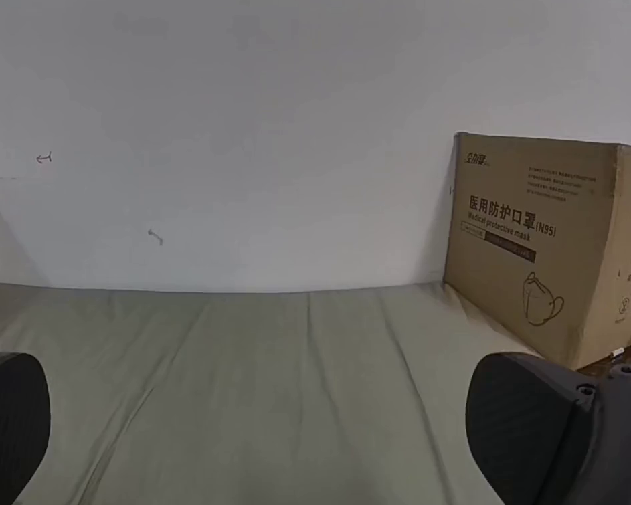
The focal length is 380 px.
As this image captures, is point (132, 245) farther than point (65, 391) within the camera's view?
Yes

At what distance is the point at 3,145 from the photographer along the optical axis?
82.6 cm

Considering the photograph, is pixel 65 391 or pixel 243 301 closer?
pixel 65 391

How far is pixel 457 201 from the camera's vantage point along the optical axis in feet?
3.957

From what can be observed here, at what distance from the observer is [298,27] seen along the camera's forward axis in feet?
3.079

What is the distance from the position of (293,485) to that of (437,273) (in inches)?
37.52

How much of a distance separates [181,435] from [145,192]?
0.688 metres

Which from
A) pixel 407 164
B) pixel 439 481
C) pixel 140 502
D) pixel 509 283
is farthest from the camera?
pixel 407 164

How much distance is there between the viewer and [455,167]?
3.905ft

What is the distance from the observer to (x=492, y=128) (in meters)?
1.182

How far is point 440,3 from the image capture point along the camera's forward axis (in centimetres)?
100.9

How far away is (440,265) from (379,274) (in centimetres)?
23.3

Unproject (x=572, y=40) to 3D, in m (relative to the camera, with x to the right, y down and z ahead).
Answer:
(1.073, -0.768, 1.153)

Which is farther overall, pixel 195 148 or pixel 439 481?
pixel 195 148

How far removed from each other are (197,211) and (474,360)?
81.1cm

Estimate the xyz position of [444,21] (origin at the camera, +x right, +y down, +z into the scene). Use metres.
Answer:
(0.443, -0.711, 1.030)

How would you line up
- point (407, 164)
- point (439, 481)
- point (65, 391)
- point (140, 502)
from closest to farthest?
point (140, 502) < point (439, 481) < point (65, 391) < point (407, 164)

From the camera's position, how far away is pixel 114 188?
955mm

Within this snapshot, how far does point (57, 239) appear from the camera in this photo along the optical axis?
0.955m

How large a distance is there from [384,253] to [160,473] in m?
0.920

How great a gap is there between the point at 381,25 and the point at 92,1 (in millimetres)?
864

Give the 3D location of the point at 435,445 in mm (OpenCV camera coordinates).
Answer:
(202, 319, 570)

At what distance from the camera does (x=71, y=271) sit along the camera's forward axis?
0.994 meters
